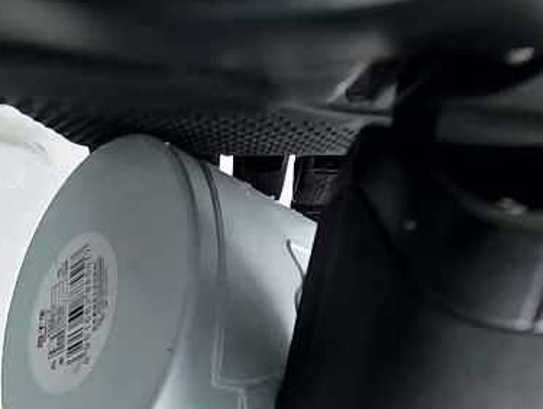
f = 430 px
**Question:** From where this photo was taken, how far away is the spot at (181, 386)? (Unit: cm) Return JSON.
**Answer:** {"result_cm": 6.0}

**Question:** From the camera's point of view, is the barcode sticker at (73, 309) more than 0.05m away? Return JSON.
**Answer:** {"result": true}

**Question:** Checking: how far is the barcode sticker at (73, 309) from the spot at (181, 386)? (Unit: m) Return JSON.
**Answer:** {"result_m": 0.033}

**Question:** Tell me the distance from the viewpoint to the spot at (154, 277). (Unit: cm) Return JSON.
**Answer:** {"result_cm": 6.8}

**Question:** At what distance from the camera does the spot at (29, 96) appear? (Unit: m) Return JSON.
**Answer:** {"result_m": 0.063}

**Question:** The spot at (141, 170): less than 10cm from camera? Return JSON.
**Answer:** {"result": true}

